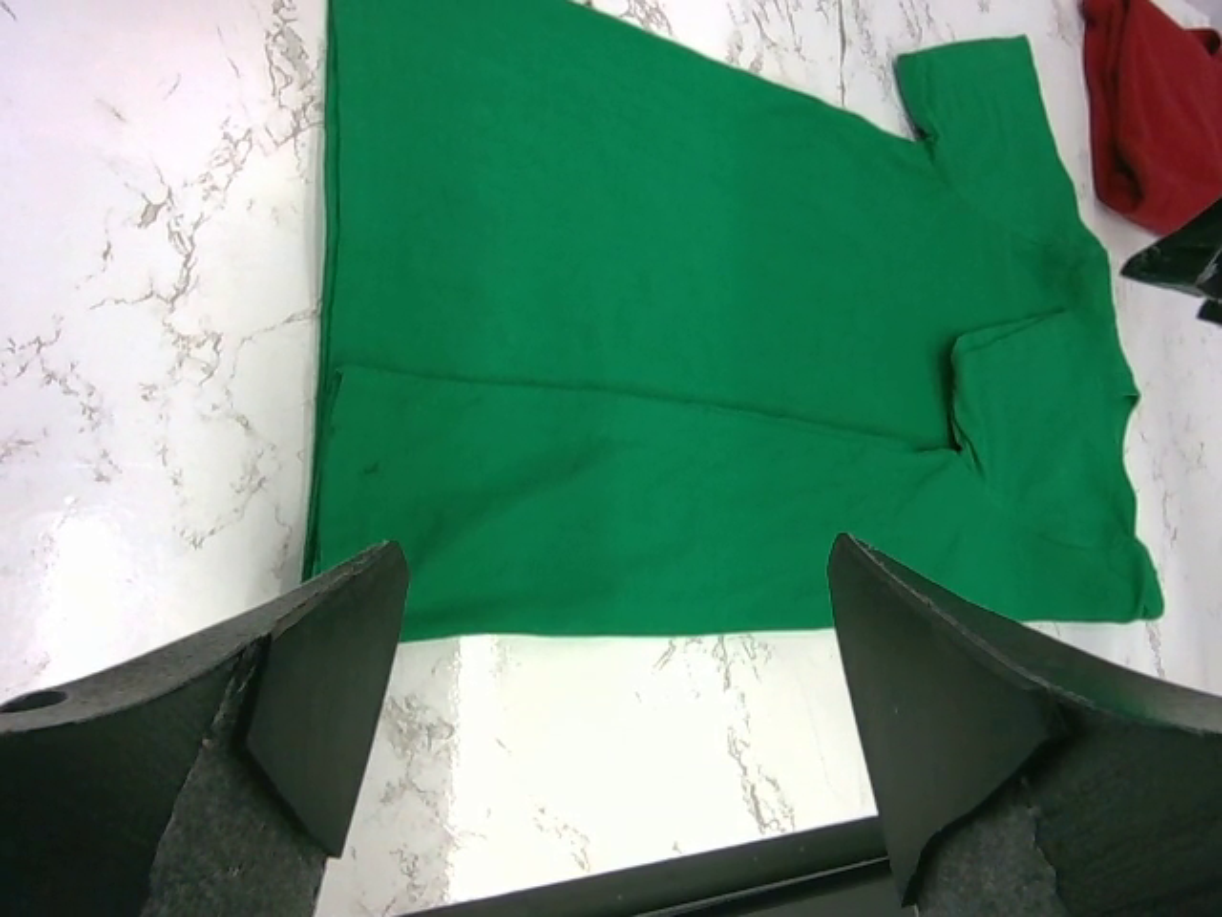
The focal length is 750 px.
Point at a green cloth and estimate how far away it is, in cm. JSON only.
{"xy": [669, 325], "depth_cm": 39.2}
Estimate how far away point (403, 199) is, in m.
0.33
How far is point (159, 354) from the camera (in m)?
0.28
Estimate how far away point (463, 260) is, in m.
0.34
